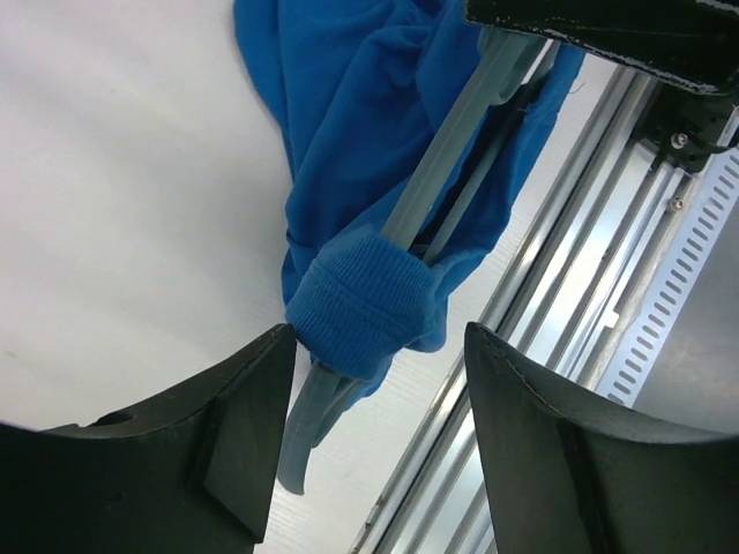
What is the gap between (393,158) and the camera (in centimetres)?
29.8

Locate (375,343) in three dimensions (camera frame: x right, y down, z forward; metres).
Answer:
(0.000, 0.021, 0.142)

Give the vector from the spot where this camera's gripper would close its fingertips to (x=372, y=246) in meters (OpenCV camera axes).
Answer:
(-0.002, -0.029, -0.013)

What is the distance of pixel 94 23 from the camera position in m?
0.303

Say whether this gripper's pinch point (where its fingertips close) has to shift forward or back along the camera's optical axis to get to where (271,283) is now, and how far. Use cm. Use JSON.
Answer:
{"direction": "forward", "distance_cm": 17.7}

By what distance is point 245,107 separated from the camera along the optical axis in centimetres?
32.2

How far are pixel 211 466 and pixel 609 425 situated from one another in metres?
0.066

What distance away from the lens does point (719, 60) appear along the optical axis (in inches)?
4.78

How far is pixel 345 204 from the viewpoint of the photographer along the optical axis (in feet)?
0.983

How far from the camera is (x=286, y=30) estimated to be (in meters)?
0.293

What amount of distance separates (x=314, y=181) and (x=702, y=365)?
37.0cm

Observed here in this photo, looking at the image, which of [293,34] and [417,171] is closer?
[417,171]

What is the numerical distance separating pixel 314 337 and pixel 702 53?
13.8 cm

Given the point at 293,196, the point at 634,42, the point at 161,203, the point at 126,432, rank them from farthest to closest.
the point at 161,203, the point at 293,196, the point at 634,42, the point at 126,432

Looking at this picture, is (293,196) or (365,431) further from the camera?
(365,431)

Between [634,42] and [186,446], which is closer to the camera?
[186,446]

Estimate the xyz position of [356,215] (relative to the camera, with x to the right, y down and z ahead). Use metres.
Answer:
(-0.013, -0.042, 0.301)

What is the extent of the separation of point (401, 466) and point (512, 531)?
265 mm

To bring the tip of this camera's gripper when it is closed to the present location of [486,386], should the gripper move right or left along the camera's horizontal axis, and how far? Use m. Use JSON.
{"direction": "right", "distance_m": 0.028}

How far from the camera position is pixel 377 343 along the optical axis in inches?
5.59

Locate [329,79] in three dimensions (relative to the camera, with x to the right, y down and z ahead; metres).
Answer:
(-0.031, -0.135, 0.305)

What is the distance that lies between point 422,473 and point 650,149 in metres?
0.333

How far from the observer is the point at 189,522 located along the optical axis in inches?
2.79

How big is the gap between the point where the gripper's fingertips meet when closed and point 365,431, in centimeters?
21.4

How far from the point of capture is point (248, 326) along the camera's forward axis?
1.061 feet

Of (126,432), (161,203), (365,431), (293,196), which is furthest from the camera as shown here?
(365,431)
